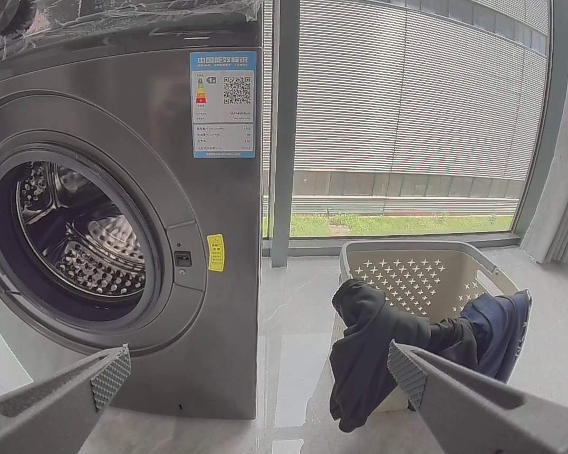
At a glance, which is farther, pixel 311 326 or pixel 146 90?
pixel 311 326

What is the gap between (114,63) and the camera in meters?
0.22

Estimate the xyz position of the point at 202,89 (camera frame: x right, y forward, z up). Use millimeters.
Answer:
(-80, 246, 138)

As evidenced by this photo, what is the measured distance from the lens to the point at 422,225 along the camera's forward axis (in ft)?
4.46

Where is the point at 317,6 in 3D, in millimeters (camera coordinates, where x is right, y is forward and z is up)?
(141, 829, 805)

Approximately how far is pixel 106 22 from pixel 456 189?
1.52 meters

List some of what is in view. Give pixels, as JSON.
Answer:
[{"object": "drum", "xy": [76, 242]}]

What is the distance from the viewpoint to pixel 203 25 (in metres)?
0.21

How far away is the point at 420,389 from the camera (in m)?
0.08

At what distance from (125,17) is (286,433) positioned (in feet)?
2.56

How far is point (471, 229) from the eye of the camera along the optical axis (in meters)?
1.42

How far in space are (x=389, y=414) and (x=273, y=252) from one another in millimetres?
700

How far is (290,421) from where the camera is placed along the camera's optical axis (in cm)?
57.1

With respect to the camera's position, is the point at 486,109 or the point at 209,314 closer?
the point at 209,314

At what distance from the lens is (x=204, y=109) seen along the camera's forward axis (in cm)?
25.6

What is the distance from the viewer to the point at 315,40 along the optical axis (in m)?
0.89

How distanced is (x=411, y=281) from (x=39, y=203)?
0.98 meters

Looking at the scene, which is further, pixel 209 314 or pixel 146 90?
pixel 209 314
